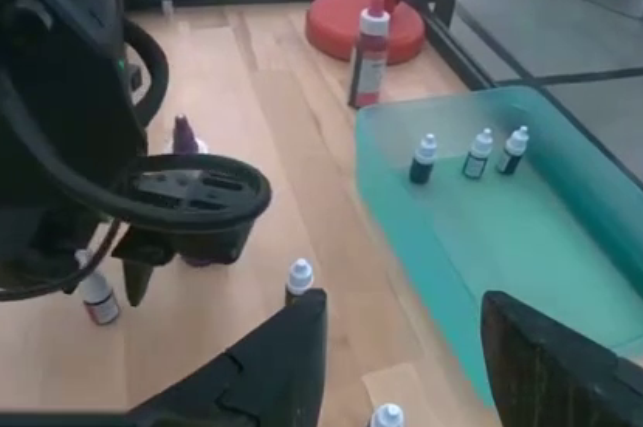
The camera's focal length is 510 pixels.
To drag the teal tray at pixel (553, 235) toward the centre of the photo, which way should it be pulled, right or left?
left
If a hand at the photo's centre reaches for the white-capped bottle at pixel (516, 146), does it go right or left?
right
